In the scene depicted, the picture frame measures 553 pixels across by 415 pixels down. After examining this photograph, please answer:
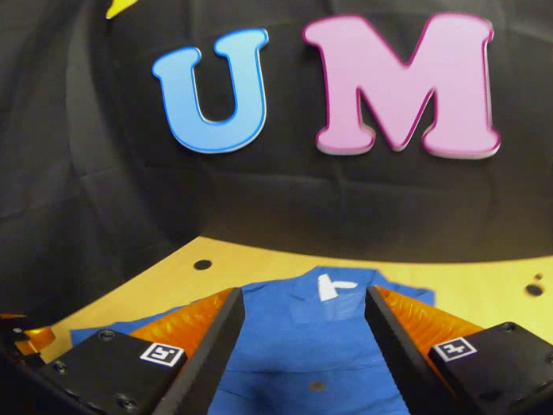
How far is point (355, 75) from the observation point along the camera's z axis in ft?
1.359

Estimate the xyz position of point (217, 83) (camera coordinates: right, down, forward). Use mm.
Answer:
(-145, -328, 525)

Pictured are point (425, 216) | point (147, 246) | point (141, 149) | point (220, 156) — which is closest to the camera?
point (425, 216)

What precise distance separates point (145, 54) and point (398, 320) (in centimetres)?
84.3

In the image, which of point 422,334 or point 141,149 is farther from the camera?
point 141,149

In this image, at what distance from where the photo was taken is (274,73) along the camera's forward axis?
473 millimetres

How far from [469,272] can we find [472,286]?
59 mm

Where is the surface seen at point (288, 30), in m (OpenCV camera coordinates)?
(0.019, -0.418, 0.410)

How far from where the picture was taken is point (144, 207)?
878 mm

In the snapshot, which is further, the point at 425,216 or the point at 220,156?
the point at 220,156

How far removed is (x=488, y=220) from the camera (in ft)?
1.468

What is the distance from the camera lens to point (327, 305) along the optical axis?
511 mm

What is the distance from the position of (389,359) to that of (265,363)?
1.178ft

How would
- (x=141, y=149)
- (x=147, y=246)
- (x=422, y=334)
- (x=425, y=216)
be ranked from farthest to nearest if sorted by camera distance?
(x=147, y=246), (x=141, y=149), (x=425, y=216), (x=422, y=334)

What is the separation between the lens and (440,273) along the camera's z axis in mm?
535

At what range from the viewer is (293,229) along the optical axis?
0.685m

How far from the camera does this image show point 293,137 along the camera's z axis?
539 millimetres

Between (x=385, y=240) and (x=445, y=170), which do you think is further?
(x=385, y=240)

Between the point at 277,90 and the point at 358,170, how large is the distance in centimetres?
26.7

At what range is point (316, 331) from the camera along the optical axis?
43.2 centimetres

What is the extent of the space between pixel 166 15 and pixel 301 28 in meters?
0.414

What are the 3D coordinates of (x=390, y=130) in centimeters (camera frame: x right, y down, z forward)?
(22.7, -17.0, 44.6)

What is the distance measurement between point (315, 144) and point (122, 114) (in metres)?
0.662
